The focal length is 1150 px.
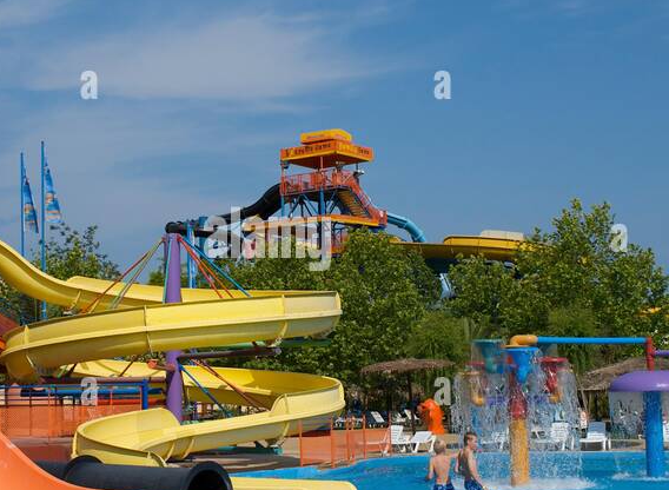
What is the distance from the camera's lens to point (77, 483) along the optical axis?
483 inches

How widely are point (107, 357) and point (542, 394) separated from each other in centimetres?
840

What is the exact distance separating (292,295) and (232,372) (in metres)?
6.03

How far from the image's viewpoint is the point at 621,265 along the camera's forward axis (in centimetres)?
3377

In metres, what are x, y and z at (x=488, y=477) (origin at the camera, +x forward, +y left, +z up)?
(20.49, -2.72, -4.14)

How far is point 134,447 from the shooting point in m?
16.9

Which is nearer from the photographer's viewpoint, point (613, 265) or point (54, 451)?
point (54, 451)

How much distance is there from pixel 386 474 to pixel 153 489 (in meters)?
11.2

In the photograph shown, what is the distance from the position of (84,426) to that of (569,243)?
22226 mm

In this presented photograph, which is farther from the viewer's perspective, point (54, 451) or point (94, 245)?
point (94, 245)

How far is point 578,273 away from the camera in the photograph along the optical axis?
3422 centimetres

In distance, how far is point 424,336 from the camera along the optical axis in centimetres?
3557

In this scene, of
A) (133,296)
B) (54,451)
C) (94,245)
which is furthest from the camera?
(94,245)

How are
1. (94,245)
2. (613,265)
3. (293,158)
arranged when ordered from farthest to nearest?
1. (293,158)
2. (94,245)
3. (613,265)

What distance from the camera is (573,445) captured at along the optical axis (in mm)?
23247

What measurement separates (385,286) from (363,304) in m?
1.55

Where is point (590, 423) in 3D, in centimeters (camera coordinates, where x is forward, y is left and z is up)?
(2896, -637, -447)

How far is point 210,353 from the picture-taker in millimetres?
21302

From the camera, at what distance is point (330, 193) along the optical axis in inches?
2196

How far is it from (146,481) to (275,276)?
2908 cm

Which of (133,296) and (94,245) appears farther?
(94,245)

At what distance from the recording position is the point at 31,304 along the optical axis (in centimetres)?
4586

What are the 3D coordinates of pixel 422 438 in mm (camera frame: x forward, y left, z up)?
(26809, -2034, -4523)
